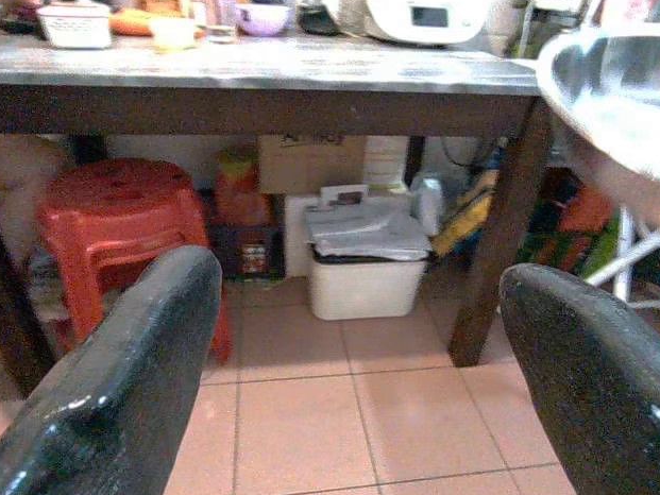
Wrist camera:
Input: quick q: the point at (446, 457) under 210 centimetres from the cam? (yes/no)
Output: yes
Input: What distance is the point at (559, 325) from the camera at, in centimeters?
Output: 7.9 centimetres
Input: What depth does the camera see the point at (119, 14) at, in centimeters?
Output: 94.0 centimetres
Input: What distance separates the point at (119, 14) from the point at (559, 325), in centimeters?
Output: 112.3 centimetres
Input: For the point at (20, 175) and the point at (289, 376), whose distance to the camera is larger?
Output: the point at (289, 376)
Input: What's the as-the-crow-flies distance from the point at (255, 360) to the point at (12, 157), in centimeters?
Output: 68.6 centimetres
